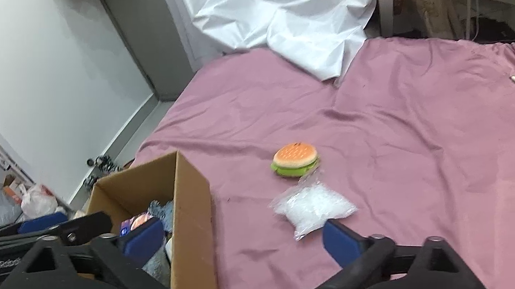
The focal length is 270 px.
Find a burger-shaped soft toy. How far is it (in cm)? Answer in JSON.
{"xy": [293, 159], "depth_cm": 33.7}
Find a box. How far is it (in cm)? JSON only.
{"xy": [125, 194], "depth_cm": 37.4}
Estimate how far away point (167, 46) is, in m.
1.386
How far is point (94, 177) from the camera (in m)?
1.164
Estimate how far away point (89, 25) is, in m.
1.206
